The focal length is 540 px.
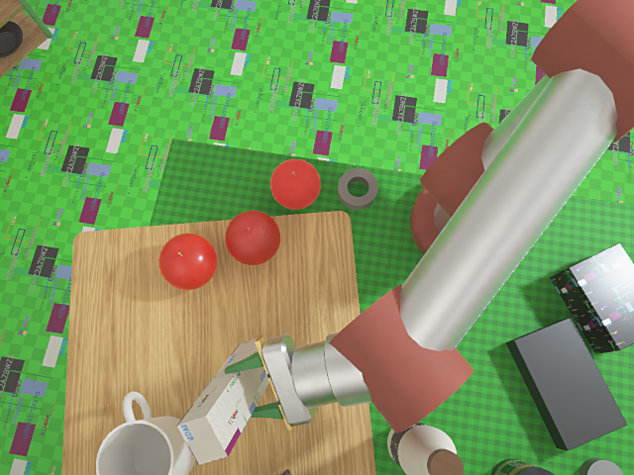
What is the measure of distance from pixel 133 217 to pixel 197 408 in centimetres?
124.8

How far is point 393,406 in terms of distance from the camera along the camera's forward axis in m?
0.531

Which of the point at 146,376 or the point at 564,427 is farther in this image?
the point at 146,376

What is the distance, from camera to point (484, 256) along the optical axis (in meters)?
0.509

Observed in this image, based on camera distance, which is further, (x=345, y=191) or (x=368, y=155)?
(x=368, y=155)

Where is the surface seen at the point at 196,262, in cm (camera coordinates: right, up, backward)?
(-15.9, -3.3, -70.7)

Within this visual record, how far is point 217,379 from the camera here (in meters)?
0.620

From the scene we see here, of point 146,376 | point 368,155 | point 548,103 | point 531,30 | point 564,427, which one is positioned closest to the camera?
point 548,103

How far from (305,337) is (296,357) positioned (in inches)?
6.32

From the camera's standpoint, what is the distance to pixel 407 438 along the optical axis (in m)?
0.572

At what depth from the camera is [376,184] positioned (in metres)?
0.784

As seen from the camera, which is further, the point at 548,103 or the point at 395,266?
the point at 395,266

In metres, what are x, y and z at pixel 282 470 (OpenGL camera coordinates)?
(-0.044, -0.303, -0.698)

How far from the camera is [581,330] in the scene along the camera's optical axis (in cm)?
73.5

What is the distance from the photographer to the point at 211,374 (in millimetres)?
733

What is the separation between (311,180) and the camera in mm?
745

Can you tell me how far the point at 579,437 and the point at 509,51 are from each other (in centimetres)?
149.4

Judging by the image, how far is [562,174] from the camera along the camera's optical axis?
49.2 cm

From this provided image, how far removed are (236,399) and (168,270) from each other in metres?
0.208

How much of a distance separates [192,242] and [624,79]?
520 mm

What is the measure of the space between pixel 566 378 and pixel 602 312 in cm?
9.7

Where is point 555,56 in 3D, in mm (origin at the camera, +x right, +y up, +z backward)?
(221, 168, -499)

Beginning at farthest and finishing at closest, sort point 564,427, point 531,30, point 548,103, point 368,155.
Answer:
1. point 531,30
2. point 368,155
3. point 564,427
4. point 548,103
